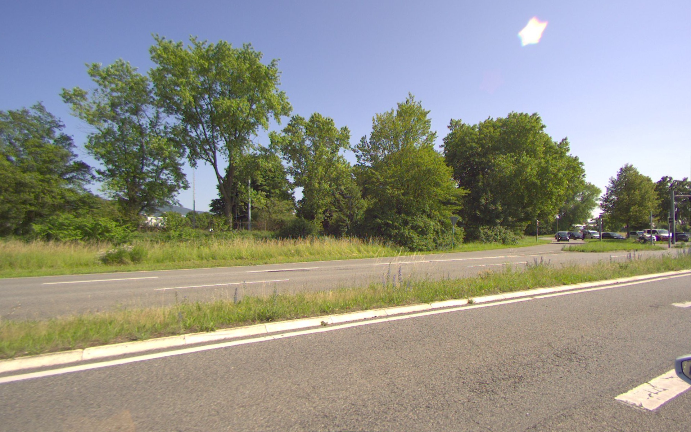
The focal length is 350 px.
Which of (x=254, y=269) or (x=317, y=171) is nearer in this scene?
(x=254, y=269)

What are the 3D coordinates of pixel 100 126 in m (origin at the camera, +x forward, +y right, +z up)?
(25.56, -17.83, 6.40)

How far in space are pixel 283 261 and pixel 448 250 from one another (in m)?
13.8

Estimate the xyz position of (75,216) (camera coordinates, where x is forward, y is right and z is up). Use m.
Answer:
(24.74, -19.08, 0.13)

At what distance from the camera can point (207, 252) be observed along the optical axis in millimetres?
18421

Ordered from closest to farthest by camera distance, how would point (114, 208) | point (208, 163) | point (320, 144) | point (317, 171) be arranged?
1. point (114, 208)
2. point (208, 163)
3. point (320, 144)
4. point (317, 171)

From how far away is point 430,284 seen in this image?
7.54 m

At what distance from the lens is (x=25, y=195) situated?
2217cm

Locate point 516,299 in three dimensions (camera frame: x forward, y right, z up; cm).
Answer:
(703, 334, -154)

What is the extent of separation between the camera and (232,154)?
29.0m

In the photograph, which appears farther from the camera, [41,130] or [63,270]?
[41,130]

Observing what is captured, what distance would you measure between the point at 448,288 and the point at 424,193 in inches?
866

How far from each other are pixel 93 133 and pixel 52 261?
17.7 m

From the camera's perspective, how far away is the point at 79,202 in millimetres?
25958

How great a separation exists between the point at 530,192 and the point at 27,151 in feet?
152

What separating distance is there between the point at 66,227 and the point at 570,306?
1112 inches

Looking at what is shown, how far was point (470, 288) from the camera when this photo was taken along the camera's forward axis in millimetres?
7495

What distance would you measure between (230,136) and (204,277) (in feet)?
67.9

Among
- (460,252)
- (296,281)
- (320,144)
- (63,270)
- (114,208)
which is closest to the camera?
(296,281)

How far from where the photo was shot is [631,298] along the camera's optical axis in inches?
285

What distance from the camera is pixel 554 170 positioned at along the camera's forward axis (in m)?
40.3

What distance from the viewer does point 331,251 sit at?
22404 mm

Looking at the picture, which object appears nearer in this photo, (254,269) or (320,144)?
(254,269)
